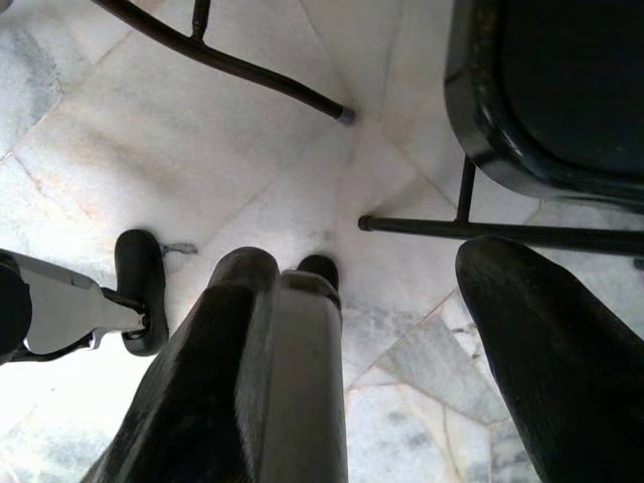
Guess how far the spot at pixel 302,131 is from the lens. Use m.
It's 0.630 m away.
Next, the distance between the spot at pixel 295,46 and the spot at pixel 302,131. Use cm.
Best guess: 13.0 cm.
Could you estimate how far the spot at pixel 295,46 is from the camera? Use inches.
Roughly 24.6 in.
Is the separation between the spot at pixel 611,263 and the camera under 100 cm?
Yep.
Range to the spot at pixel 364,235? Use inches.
Somewhere near 25.0 in.
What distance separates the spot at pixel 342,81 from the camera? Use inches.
It's about 24.6 in away.
